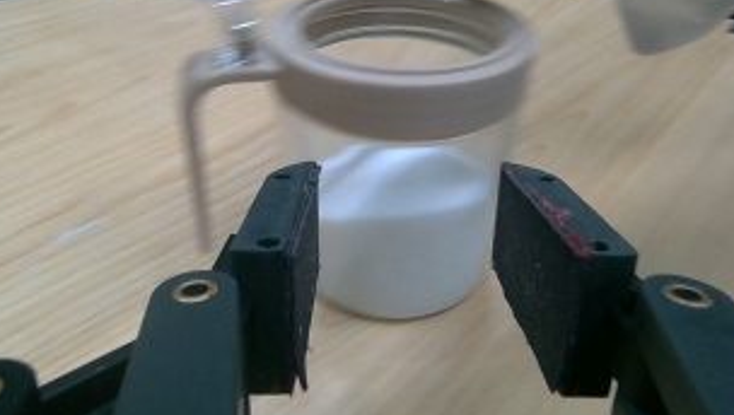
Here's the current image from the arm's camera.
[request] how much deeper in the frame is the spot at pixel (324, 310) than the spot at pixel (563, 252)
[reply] 11.4 centimeters
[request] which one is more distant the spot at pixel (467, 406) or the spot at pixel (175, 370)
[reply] the spot at pixel (467, 406)
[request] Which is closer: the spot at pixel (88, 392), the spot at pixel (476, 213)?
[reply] the spot at pixel (88, 392)
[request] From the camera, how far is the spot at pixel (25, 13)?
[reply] 41.4 centimeters
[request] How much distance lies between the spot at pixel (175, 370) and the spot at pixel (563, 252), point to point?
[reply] 5.4 centimeters
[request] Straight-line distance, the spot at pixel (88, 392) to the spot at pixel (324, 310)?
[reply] 12.8 centimeters
